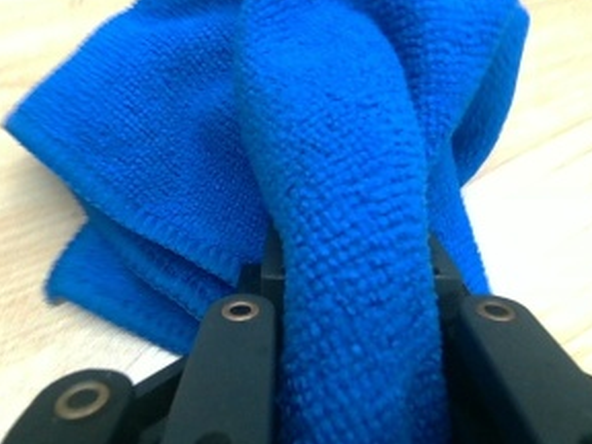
What distance is the cloth located at (354,237) from the camera at, in centimeters? Roughly is fine.
=> It's 7 cm away.
Can you tell if the spot at (9,249) is more than 17 cm away from the camera?
=> No
Which is closest to the camera between the spot at (512,331) and the spot at (560,13)?
=> The spot at (512,331) is nearer the lens.
Tell me the distance between the camera and the spot at (364,136). Give it in centimeters. Roughly is fine.
=> Estimated at 8 cm.
For the spot at (202,149) and the spot at (531,348), whose distance to the camera is larger?
=> The spot at (202,149) is the farther one.
Depth of the spot at (105,118) from the viewer, in centimeters? Roughly is fine.
=> I'd estimate 10 cm.
